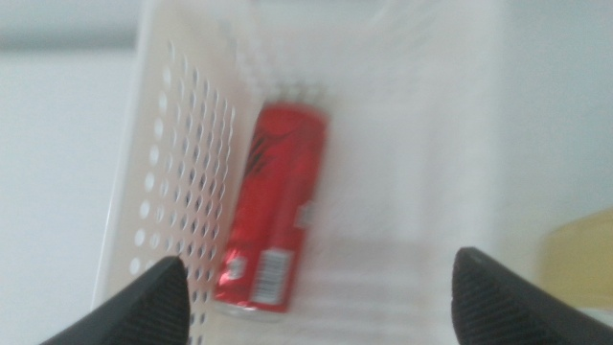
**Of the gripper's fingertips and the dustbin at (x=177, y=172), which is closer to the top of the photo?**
The dustbin at (x=177, y=172) is closer to the top edge than the gripper's fingertips.

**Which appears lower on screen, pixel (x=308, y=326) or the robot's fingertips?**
In the camera image, pixel (x=308, y=326) appears lower than the robot's fingertips.

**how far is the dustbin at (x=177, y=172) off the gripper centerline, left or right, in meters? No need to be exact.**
It comes to 0.08 meters left.

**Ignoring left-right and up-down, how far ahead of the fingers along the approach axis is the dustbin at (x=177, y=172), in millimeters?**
Approximately 140 millimeters.

